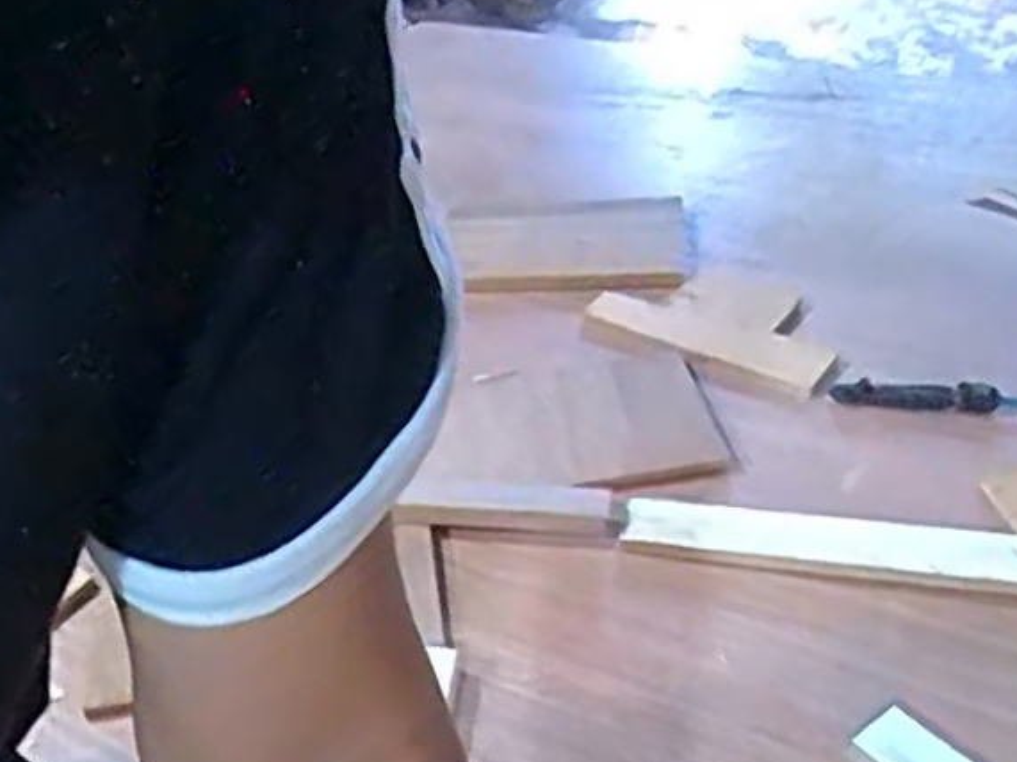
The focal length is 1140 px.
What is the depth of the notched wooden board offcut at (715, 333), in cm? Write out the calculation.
Endpoints: (603, 291), (830, 374)
True span: about 19.7 cm
Apparent span = sqrt((830 - 603)^2 + (374 - 291)^2) = 242 px
Distance = focal length * true span / apparent span = 1140 * 19.7 / 242 = 92.8 cm
